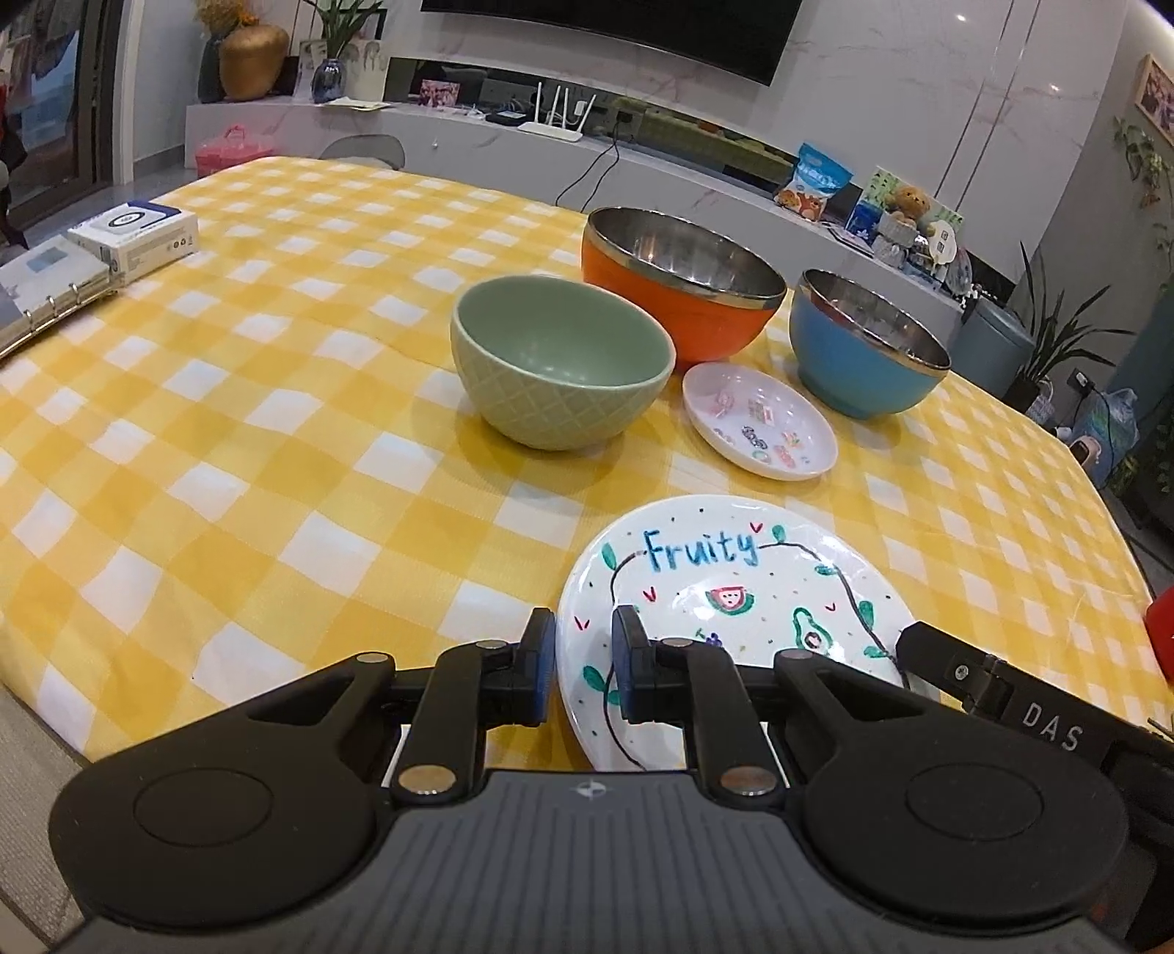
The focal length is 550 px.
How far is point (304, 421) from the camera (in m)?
0.209
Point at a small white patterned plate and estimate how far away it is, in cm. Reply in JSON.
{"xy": [760, 430], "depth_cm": 29.1}
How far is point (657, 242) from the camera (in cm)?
32.3
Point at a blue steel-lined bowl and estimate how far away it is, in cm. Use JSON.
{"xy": [866, 346], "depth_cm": 28.7}
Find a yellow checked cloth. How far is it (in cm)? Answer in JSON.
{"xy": [257, 412], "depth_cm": 20.5}
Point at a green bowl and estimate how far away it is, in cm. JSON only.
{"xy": [562, 360], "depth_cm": 25.9}
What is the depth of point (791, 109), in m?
1.338
